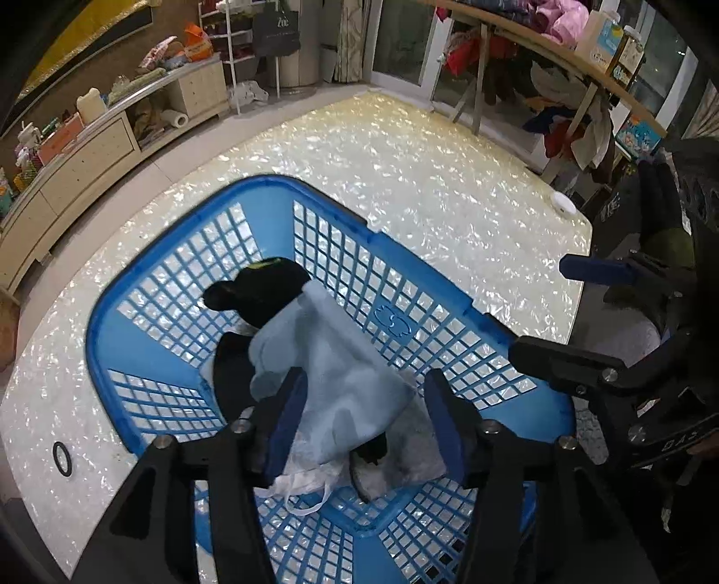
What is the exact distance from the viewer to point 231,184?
0.159 m

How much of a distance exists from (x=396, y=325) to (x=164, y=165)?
4.846 ft

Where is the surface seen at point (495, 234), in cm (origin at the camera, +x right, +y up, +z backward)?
(18.6, 9.3, -34.8)

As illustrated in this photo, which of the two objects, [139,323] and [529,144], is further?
[529,144]

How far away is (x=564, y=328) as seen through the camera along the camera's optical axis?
0.292 m

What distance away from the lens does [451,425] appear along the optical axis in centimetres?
8.1

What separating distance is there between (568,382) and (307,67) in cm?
204.8

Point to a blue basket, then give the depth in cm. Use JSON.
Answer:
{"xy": [391, 242], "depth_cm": 14.7}

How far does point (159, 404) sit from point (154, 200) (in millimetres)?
356

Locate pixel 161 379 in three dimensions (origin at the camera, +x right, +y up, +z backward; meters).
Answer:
(-0.152, -0.059, -0.159)

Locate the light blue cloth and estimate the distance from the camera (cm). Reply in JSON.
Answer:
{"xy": [332, 373], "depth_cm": 13.7}

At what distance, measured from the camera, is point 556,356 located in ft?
0.291

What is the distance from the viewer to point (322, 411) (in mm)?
136

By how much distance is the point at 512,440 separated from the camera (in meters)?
0.066

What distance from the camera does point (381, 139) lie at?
425mm

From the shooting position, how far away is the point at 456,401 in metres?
0.091

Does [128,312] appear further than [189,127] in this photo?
No

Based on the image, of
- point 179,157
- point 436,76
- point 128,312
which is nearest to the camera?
point 128,312

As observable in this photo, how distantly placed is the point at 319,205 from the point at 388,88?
205.5cm
